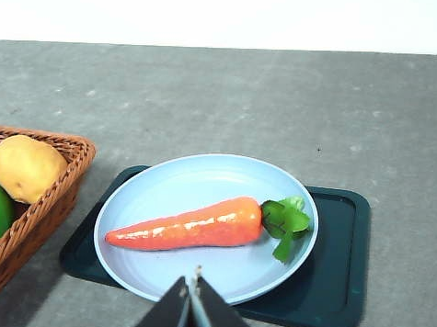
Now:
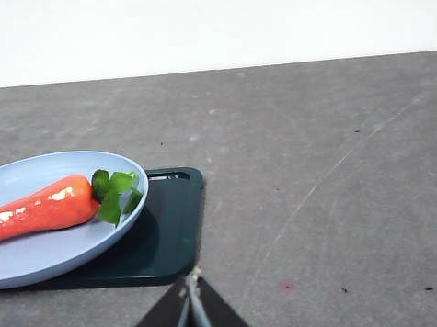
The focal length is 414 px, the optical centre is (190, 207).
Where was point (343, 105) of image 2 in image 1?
out of view
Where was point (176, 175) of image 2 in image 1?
[339, 200]
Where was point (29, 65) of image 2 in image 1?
[180, 26]
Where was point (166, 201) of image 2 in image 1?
[329, 231]
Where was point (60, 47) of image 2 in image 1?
[214, 11]
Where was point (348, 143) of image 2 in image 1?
out of view
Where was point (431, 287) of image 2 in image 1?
out of view
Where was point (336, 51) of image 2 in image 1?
out of view
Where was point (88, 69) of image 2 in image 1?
[239, 36]
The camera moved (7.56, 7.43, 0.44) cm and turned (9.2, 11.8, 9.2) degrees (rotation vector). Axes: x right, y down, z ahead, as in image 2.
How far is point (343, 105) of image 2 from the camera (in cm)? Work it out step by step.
Match in image 1: out of view, so can't triangulate
Depth ≈ 52.6 cm
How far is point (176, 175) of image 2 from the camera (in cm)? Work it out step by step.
Match in image 1: (339, 200)
Lens distortion: small
Without the rotation = (339, 200) rotated by (-9.2, -11.8, -9.2) degrees = (251, 249)
Shift in x = 251 - 176 = 75 px
Pixels from centre = 251 - 190 = 61 px
Depth = (focal length * move right - pixels from centre * move ahead) / shift = (414 * 7.56 - 61 * 0.44) / 75 = (3129.84 - 26.84) / 75 = 3103 / 75 = 41.4 cm
